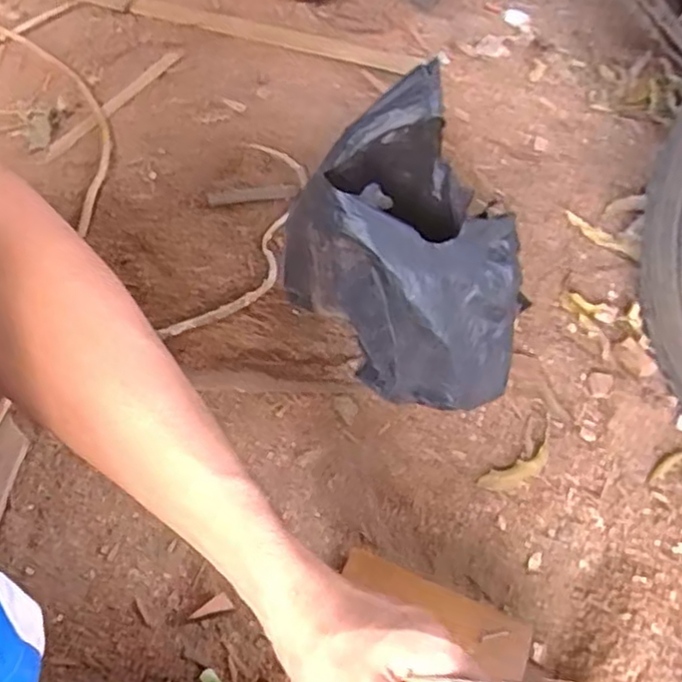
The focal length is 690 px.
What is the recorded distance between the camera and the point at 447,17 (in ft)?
4.037

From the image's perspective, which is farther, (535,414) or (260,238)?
(260,238)

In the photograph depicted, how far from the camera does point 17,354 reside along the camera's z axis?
305mm

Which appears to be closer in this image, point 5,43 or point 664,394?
point 664,394

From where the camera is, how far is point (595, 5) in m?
1.371

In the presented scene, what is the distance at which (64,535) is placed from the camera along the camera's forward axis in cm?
51.3

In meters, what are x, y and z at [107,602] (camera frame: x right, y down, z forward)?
(-0.169, 0.190, 0.482)

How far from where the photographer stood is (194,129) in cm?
89.5

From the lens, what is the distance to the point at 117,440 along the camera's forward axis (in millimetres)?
323

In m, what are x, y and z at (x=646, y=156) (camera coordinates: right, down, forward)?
(0.397, -0.240, 0.946)

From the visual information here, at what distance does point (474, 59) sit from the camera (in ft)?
3.661

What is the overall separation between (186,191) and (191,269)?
14.7cm

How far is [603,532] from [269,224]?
0.458 meters

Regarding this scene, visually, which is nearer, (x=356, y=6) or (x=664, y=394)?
(x=664, y=394)

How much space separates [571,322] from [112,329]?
1.761 feet

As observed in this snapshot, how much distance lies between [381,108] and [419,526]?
0.311 m

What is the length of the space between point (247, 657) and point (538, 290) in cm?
49.0

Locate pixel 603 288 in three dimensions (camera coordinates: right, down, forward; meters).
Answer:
(0.278, -0.055, 0.760)

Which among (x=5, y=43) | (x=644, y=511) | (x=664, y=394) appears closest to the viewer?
(x=644, y=511)

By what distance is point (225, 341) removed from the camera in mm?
645

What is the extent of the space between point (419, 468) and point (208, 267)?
305mm

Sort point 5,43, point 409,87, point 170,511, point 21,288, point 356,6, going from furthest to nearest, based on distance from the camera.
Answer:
point 356,6
point 5,43
point 409,87
point 170,511
point 21,288

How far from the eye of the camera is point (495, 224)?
502 mm
